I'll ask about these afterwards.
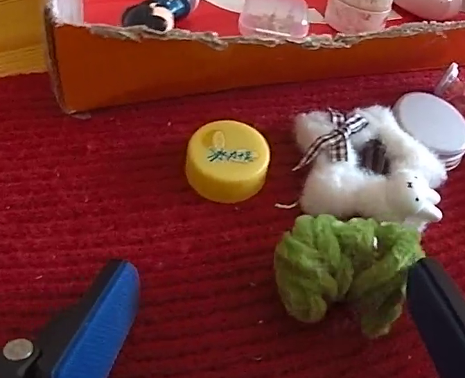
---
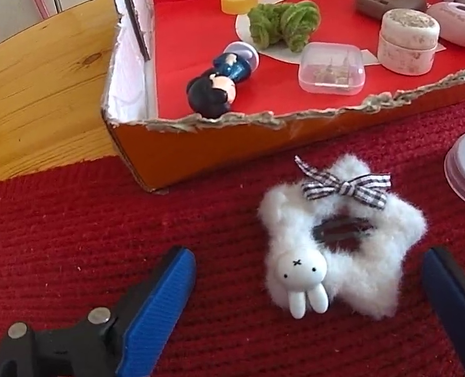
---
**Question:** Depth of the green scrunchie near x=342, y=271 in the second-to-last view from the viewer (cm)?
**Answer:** 11.5

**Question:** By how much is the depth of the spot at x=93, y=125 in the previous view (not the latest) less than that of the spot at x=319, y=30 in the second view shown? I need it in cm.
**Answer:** 3.8

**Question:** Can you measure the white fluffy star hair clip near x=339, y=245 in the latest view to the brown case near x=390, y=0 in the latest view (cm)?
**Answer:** 19.0

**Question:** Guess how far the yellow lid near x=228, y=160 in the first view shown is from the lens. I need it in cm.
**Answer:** 14.6

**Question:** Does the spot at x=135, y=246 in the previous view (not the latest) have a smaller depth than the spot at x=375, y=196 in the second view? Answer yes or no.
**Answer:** No.

